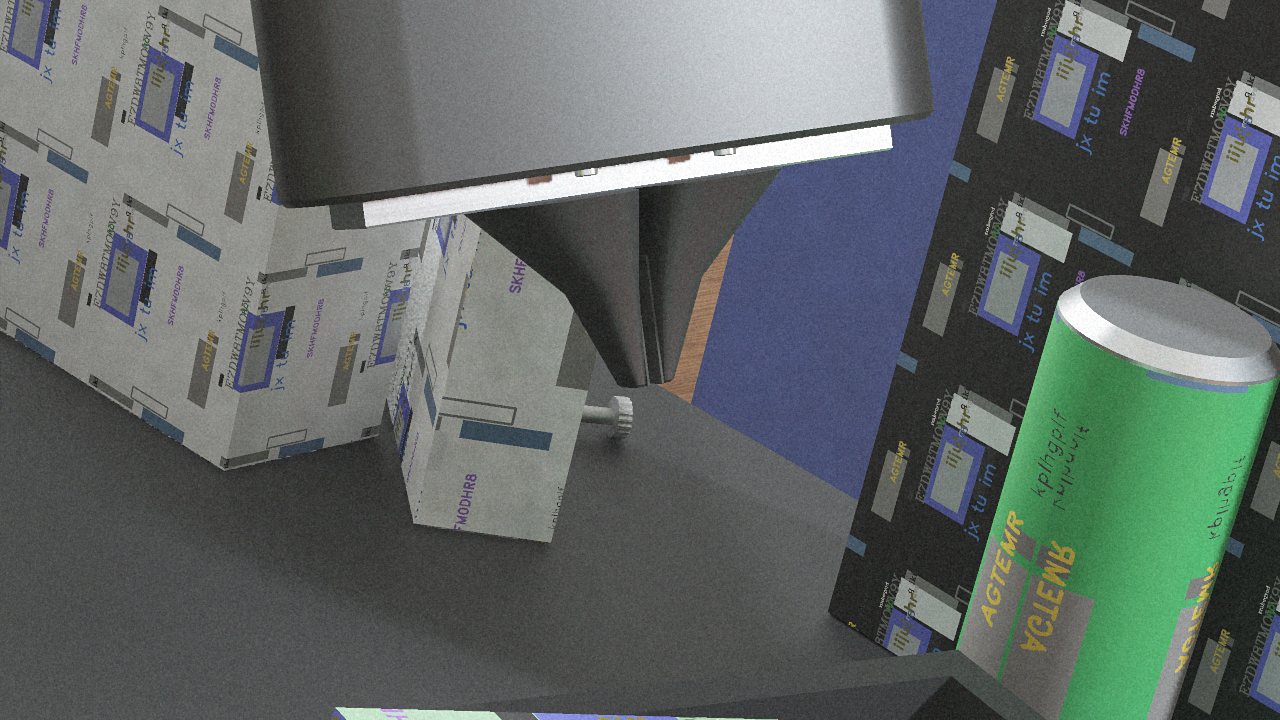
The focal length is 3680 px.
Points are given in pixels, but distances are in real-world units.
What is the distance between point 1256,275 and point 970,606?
0.103m

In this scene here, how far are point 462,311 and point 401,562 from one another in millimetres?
66

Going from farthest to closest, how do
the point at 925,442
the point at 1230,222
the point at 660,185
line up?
the point at 925,442 → the point at 1230,222 → the point at 660,185

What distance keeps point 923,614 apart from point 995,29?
152 millimetres

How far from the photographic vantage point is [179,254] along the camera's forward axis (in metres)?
0.962

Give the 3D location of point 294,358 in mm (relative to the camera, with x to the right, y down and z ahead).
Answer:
(-91, 0, 965)

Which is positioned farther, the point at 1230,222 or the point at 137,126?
the point at 137,126

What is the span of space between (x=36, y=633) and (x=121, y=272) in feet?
0.483

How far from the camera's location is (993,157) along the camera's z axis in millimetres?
912

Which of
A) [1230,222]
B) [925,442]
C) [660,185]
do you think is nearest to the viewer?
[660,185]

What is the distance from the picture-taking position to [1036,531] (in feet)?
2.750

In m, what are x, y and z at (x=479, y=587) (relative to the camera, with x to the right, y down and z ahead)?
(-0.041, 0.058, 0.936)

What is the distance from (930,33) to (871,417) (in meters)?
0.280

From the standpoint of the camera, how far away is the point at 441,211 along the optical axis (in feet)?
2.499

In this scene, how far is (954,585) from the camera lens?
0.937 meters

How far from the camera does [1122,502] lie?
0.826m

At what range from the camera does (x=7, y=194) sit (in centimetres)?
100.3

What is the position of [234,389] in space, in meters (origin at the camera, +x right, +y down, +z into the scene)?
(-0.105, 0.008, 0.956)

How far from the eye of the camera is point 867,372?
2613 mm

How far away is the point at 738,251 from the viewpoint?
2.680 meters

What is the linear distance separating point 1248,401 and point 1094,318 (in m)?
0.039

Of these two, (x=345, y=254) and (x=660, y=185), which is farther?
(x=345, y=254)

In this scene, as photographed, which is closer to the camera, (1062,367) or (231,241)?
(1062,367)
